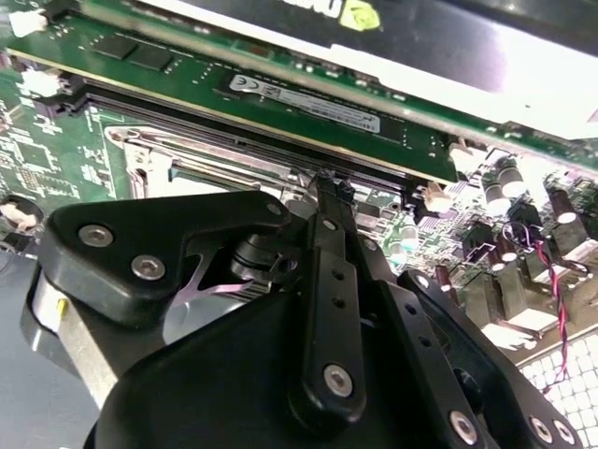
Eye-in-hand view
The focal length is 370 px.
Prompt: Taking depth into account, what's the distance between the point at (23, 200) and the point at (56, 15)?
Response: 13.4 centimetres

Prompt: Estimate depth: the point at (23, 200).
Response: 20.7 centimetres

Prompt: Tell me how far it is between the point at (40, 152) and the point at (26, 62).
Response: 5.0 centimetres

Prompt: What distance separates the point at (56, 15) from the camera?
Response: 11.3 centimetres

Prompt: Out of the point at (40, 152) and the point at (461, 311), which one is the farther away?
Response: The point at (40, 152)

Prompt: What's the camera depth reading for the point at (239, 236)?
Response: 10.2 centimetres

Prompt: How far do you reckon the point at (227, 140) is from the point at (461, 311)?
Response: 10.4 centimetres

